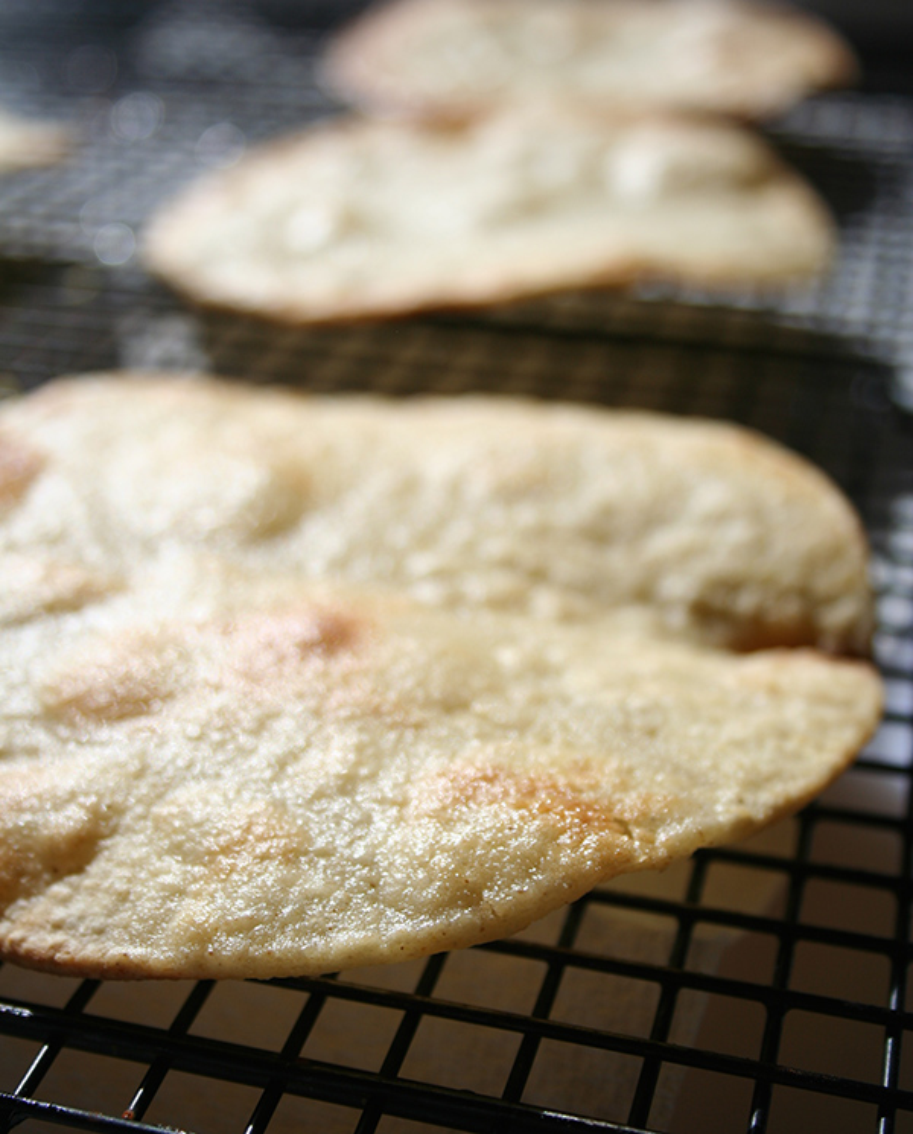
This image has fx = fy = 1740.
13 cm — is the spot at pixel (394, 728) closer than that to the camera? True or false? false
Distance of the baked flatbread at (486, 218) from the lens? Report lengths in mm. 361 mm
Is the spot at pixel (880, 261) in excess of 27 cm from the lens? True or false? true
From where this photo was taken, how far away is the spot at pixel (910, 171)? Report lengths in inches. 16.4 in
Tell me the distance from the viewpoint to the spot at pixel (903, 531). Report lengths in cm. 30.5 cm
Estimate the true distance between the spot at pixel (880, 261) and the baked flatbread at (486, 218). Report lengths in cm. 8.7 cm
